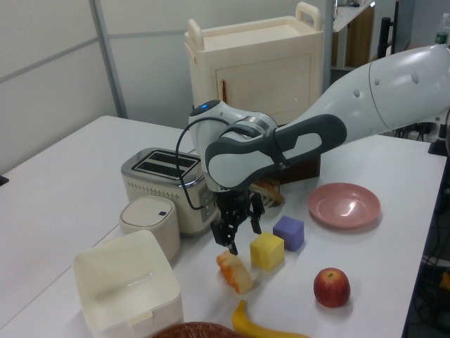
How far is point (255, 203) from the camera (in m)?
1.00
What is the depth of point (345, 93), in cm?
64.8
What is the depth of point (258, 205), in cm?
99.5
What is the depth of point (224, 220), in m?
0.93
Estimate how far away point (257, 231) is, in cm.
101.9
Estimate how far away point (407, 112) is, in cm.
61.6
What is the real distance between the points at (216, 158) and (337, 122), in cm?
21.1
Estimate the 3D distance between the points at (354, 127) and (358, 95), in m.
0.05
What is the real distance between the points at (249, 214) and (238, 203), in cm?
7.2
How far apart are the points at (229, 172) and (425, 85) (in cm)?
32.6
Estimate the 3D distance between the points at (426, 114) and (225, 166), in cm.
31.9
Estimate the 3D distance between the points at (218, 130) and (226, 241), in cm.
25.9
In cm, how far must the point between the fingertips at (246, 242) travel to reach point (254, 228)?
4.1
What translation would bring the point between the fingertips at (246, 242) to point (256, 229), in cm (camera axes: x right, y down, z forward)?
2.6, -3.0, 1.2
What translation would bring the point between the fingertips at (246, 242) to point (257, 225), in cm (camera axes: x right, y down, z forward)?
2.6, -3.9, 0.2
